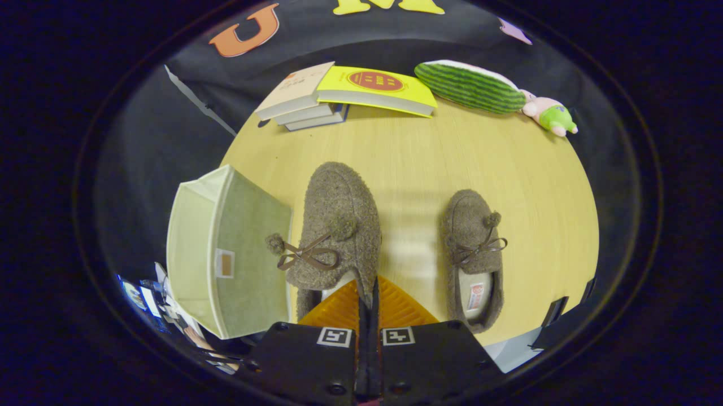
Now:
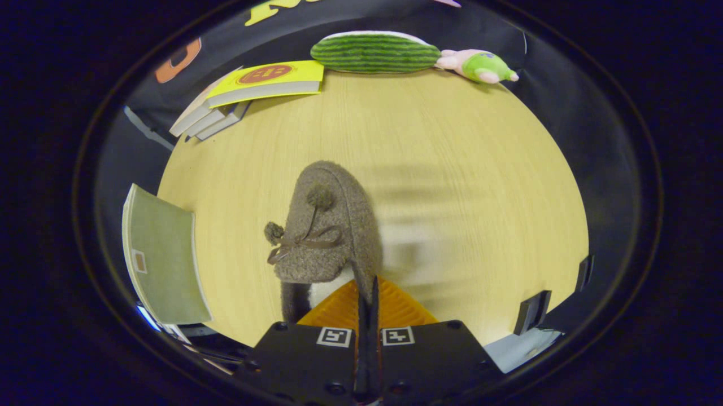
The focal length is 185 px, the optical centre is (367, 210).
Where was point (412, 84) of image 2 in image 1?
[503, 126]
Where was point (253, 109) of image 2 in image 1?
[358, 113]
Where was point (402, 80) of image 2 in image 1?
[495, 120]
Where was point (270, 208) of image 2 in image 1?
[402, 218]
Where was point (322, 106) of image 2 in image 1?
[433, 131]
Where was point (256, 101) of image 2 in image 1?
[356, 105]
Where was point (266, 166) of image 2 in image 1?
[394, 179]
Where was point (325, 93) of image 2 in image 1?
[435, 119]
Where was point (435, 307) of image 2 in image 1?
[509, 299]
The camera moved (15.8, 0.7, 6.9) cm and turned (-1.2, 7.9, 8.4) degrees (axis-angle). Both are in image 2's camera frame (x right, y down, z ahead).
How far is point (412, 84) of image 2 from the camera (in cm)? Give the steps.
Same point in image 1: (503, 126)
Lens distortion: too large to triangulate
Estimated depth ~ 28.3 cm
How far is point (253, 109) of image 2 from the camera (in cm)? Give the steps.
Same point in image 1: (358, 113)
Lens distortion: too large to triangulate
Estimated depth ~ 32.4 cm
